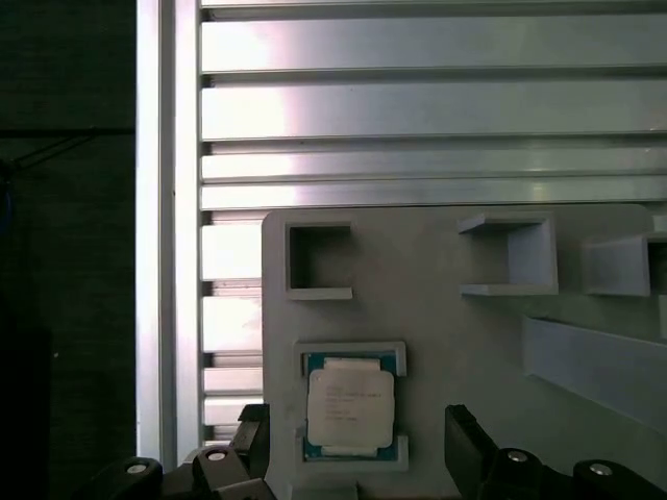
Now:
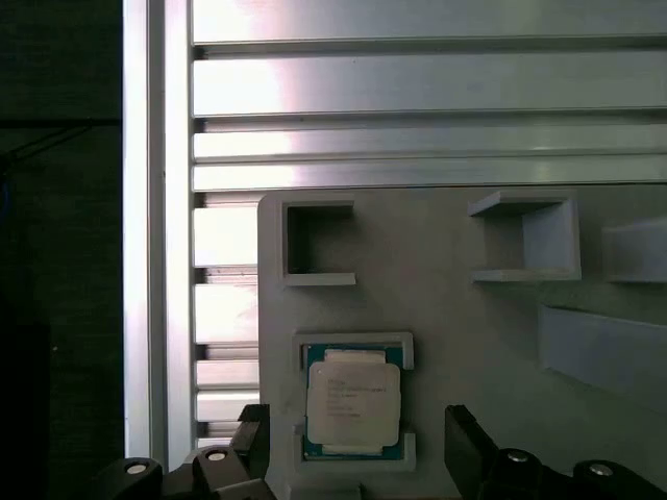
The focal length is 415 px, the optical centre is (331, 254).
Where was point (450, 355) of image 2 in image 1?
[441, 363]
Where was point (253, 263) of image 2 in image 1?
[257, 276]
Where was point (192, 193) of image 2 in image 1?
[200, 211]
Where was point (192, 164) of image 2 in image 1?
[200, 184]
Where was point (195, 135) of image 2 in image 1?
[203, 158]
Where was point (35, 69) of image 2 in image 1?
[40, 79]
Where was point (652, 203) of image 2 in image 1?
[628, 222]
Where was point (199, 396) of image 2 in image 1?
[207, 401]
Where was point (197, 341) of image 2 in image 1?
[204, 349]
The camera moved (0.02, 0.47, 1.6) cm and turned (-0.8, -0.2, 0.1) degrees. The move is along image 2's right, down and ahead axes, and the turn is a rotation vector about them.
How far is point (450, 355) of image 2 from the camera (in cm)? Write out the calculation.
In image 1: (441, 363)
Lens distortion: small
With the camera's turn undone = (441, 363) rotated by (0.8, 0.2, -0.1) degrees = (442, 357)
Shift in x = 442 - 450 = -8 px, too small to triangulate
Depth: about 20.8 cm
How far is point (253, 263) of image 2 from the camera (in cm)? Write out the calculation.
In image 1: (257, 276)
Lens distortion: small
With the camera's turn undone = (257, 276) rotated by (0.8, 0.2, -0.1) degrees = (259, 270)
Shift in y = 270 - 263 = 7 px, too small to triangulate
Depth: about 21.7 cm
